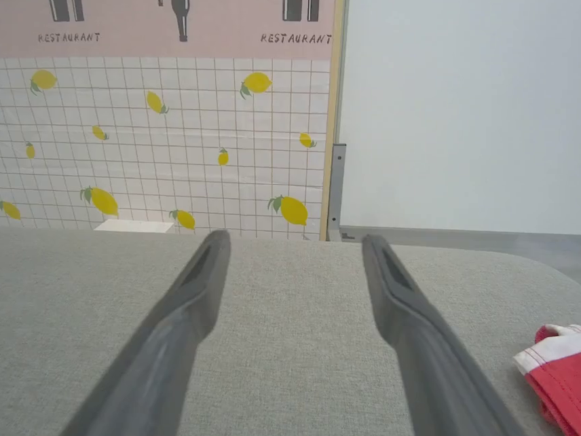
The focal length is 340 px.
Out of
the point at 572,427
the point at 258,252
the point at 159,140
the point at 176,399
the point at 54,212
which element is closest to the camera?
the point at 176,399

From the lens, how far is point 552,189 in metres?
1.037

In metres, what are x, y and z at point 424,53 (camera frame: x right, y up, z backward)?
(0.363, 0.442, -0.898)

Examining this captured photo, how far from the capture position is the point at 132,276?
1.257 feet

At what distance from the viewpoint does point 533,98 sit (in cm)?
93.1

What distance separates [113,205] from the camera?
40.06 inches

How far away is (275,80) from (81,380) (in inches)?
29.90

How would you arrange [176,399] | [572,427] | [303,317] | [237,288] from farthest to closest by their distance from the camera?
[237,288] → [303,317] → [572,427] → [176,399]

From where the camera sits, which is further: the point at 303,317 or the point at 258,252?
the point at 258,252

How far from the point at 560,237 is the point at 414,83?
0.719m

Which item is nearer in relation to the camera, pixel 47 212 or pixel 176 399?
pixel 176 399

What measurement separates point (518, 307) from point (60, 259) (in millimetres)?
534

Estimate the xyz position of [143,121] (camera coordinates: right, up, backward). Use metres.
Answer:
(-0.400, 0.262, -0.904)

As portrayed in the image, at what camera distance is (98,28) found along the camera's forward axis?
0.816m

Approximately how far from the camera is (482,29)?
868 millimetres

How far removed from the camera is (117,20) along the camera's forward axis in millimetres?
806

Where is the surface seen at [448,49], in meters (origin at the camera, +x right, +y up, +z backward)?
(0.426, 0.450, -0.891)

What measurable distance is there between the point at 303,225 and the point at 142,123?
1.740ft

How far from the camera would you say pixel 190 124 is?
0.898m

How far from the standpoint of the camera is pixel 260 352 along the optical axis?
28.7 centimetres

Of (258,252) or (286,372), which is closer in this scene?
(286,372)

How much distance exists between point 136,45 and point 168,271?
0.705 meters

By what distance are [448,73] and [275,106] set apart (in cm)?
48.7
